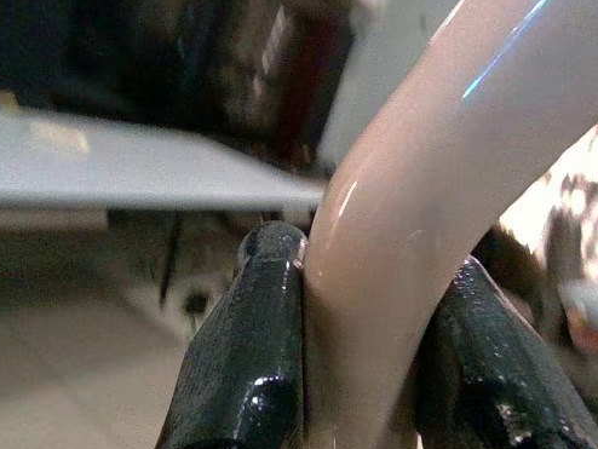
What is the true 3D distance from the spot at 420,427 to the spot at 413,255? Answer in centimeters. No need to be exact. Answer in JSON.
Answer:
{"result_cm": 3}
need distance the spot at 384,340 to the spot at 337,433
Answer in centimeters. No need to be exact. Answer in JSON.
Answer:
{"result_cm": 2}
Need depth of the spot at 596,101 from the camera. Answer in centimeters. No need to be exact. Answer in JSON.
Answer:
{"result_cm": 6}
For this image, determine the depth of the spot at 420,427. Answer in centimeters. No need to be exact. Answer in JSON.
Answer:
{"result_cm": 7}
